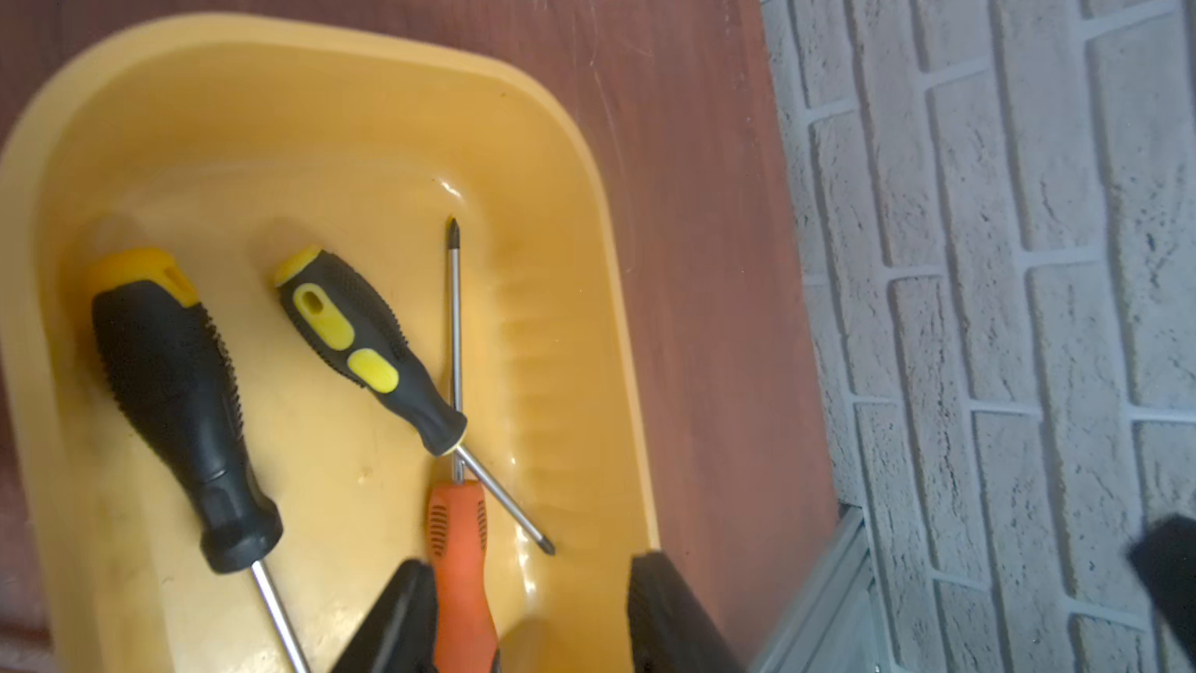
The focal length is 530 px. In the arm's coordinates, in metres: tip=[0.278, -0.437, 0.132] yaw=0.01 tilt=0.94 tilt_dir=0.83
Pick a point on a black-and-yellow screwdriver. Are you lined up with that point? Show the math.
Black-and-yellow screwdriver: pixel (338, 310)
Where the gripper would land if it went straight down: (308, 479)
Error right in the image ≈ -0.002 m
Error up in the image ≈ 0.050 m
Image right, in the arm's axes = (cos(yaw), sin(yaw)) = (cos(0.01), sin(0.01)) = (1.000, 0.010)
Image up, in the arm's axes = (-sin(yaw), cos(yaw)) = (-0.010, 1.000)
Move = error right × image right + error up × image up = -0.002 × (1.000, 0.010) + 0.050 × (-0.010, 1.000) = (-0.003, 0.050) m
Target = tip + move = (0.278, -0.437) + (-0.003, 0.050) = (0.275, -0.387) m
Length of the move = √((-0.003)² + 0.050²) = 0.050 m
Lined up (within 0.02 m)? 0.050 ≥ 0.02, so no
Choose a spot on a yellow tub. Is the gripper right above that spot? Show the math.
Yellow tub: pixel (229, 141)
Where the gripper would land if it went straight down: (308, 479)
Error right in the image ≈ -0.034 m
Error up in the image ≈ 0.097 m
Image right, in the arm's axes = (cos(yaw), sin(yaw)) = (cos(0.01), sin(0.01)) = (1.000, 0.010)
Image up, in the arm's axes = (-sin(yaw), cos(yaw)) = (-0.010, 1.000)
Move = error right × image right + error up × image up = -0.034 × (1.000, 0.010) + 0.097 × (-0.010, 1.000) = (-0.035, 0.097) m
Target = tip + move = (0.278, -0.437) + (-0.035, 0.097) = (0.243, -0.340) m
Length of the move = √((-0.035)² + 0.097²) = 0.103 m
Lined up (within 0.02 m)? 0.103 ≥ 0.02, so no
